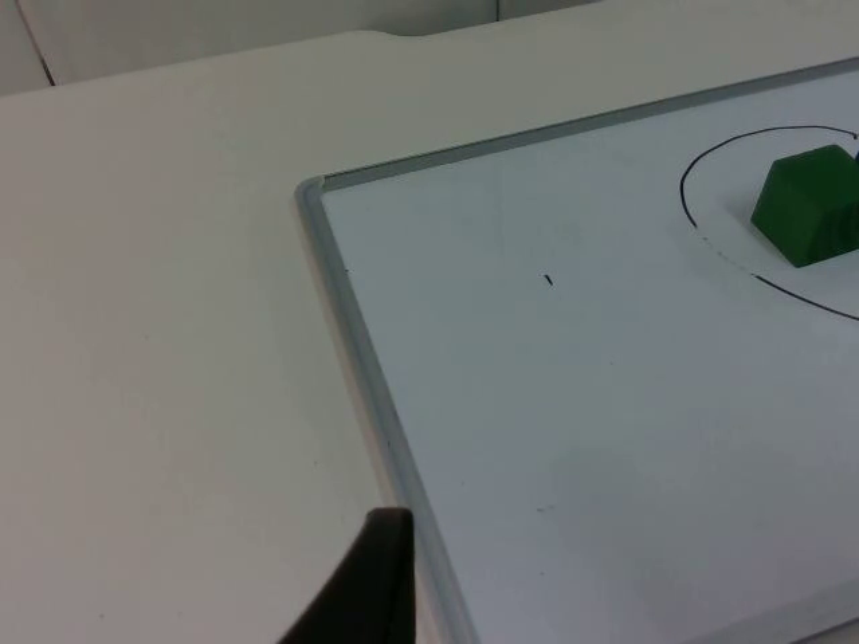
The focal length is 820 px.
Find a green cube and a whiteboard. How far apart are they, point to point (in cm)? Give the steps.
Green cube: at (807, 211), depth ~ 49.4 cm
Whiteboard: at (612, 396), depth ~ 45.9 cm
Difference in the image plane ~ 16.3 cm
Depth difference = 49.4 - 45.9 = 3.5 cm
Straight-line distance = sqrt(difference in the image plane**2 + depth difference**2) = sqrt(16.3**2 + 3.5**2) = 16.7 cm
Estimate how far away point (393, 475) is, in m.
0.430
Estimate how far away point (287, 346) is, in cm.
49.2
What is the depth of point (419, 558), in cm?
39.9
